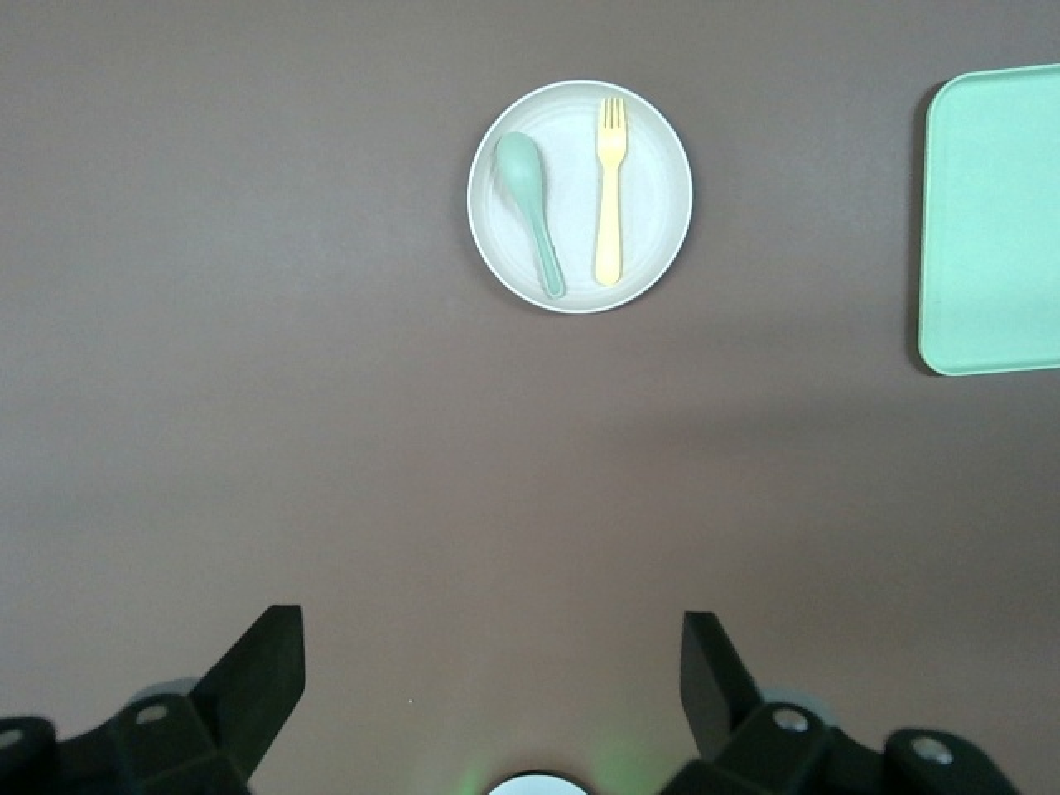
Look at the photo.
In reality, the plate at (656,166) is 8 in wide.
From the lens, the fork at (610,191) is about 23 in away.
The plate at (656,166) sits 23 in from the camera.
